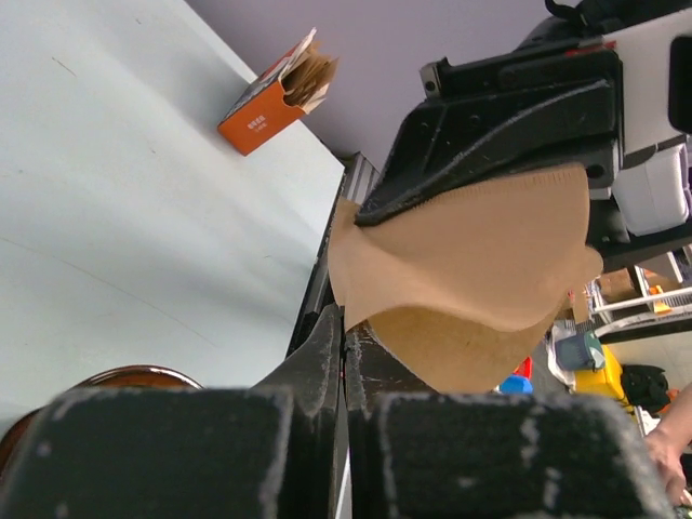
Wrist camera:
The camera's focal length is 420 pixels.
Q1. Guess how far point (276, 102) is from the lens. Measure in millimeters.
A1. About 527mm from the camera.

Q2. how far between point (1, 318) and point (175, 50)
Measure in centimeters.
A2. ~41cm

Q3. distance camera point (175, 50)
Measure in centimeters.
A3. I'd say 58cm.

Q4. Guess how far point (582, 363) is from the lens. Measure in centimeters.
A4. 363cm.

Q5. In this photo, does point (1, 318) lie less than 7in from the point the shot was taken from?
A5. no

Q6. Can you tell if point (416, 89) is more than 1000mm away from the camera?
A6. no

